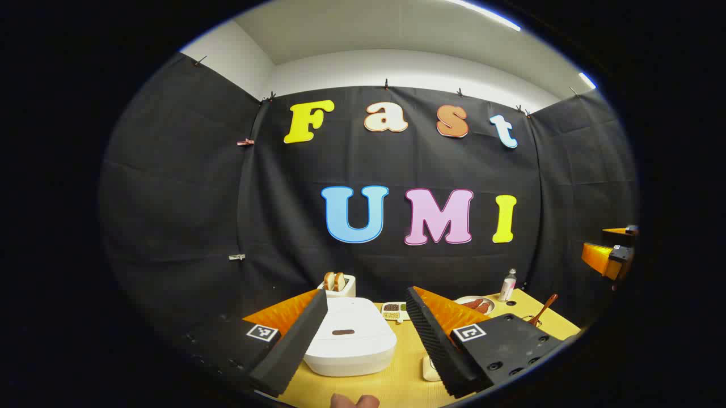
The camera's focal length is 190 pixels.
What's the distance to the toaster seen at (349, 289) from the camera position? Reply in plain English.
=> About 69.0 cm from the camera.
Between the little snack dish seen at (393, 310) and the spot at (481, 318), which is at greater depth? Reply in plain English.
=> It would be the little snack dish seen at (393, 310).
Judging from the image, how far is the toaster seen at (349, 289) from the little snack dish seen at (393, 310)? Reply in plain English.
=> Best guess: 24.5 cm.
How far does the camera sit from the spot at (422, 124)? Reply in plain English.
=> Roughly 88.6 cm.
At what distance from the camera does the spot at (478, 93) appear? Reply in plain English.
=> Close to 84.9 cm.
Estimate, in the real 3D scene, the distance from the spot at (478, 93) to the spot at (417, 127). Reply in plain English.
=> Looks like 68.3 cm.
